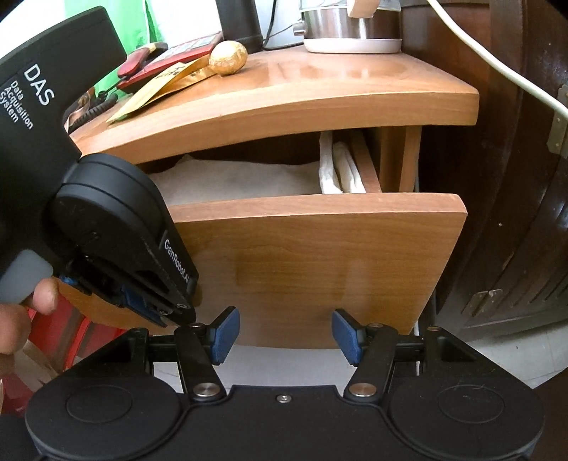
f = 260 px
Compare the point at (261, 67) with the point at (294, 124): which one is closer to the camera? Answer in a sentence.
For the point at (261, 67) versus the point at (294, 124), closer to the camera is the point at (294, 124).

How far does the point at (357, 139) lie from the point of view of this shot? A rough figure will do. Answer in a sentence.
From where the picture was taken, the point at (357, 139) is about 25 cm away.

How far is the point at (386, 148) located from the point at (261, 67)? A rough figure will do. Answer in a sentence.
The point at (261, 67) lies at a distance from the point at (386, 148) of about 15 cm.

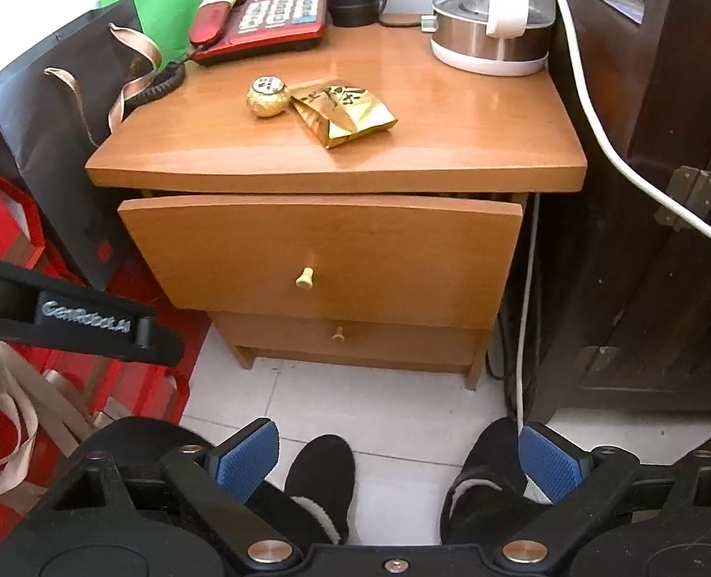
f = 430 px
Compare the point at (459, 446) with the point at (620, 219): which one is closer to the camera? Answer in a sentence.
For the point at (459, 446) versus the point at (620, 219), closer to the camera is the point at (620, 219).

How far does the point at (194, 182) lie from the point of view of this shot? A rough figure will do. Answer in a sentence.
From where the picture was taken, the point at (194, 182) is about 35 cm away.

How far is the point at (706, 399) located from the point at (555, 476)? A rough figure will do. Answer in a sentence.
The point at (555, 476) lies at a distance from the point at (706, 399) of about 65 cm.

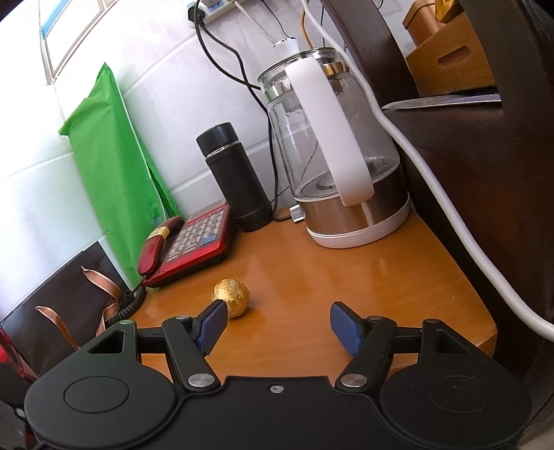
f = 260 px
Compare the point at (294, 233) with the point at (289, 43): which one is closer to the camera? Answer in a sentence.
For the point at (294, 233) versus the point at (289, 43), closer to the camera is the point at (289, 43).

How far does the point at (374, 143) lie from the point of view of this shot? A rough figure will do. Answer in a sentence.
From where the picture was taken, the point at (374, 143) is about 23 cm away.

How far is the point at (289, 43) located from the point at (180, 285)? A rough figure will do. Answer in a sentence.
The point at (180, 285) lies at a distance from the point at (289, 43) of about 37 cm.

